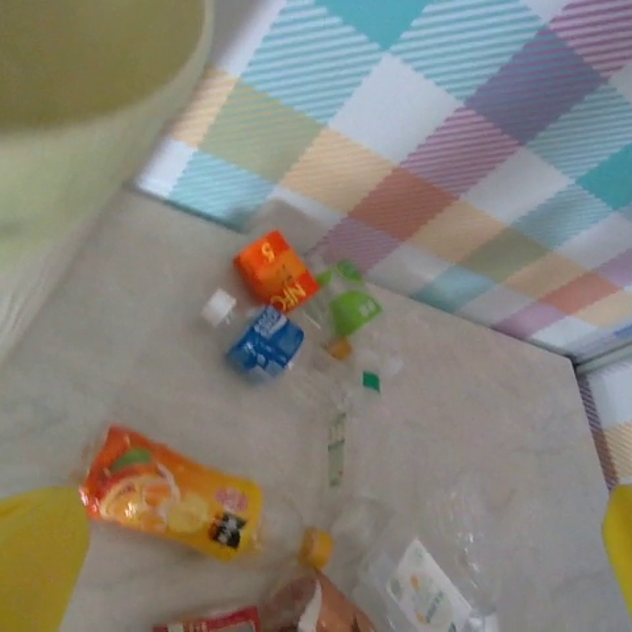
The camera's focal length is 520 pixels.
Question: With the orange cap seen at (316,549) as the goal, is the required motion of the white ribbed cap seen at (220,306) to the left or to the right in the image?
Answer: Right

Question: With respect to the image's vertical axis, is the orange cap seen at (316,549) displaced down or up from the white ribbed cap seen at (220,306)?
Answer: Down

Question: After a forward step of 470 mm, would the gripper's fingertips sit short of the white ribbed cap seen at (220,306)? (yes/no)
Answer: No

